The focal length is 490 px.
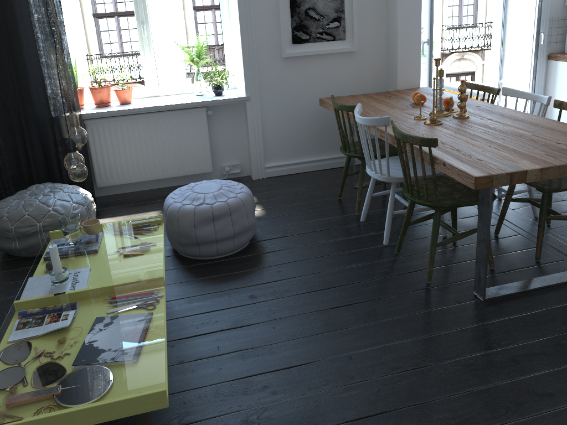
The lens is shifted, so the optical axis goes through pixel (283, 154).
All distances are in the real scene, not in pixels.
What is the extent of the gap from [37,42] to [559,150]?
11.5ft

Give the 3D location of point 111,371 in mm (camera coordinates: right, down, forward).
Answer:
(-3393, 4264, 9591)

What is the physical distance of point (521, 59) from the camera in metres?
14.2

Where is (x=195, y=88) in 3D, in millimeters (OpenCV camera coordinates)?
(-797, -592, 4401)

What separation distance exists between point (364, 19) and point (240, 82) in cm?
125

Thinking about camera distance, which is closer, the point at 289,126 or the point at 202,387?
the point at 202,387

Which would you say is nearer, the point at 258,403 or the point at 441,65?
the point at 258,403

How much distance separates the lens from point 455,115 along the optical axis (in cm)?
322

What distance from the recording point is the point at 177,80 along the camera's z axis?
4.55 m

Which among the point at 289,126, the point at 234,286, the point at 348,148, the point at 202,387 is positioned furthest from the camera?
the point at 289,126

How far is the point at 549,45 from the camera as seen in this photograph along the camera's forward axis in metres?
4.85

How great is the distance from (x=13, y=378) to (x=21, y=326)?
98 centimetres

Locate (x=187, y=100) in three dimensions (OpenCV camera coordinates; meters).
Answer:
(-0.82, -0.46, 4.19)

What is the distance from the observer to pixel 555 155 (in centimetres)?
235

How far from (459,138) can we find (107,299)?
925 cm

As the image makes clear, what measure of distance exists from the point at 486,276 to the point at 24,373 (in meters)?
10.2

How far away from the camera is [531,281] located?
2.58 metres

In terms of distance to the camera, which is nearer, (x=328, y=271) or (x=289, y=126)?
(x=328, y=271)

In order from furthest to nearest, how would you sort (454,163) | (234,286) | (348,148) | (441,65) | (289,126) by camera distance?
(441,65) → (289,126) → (348,148) → (234,286) → (454,163)

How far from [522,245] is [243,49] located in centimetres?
257

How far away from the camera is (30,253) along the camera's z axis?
3191mm

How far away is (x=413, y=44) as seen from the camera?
4.28 m

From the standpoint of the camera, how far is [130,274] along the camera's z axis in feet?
33.5
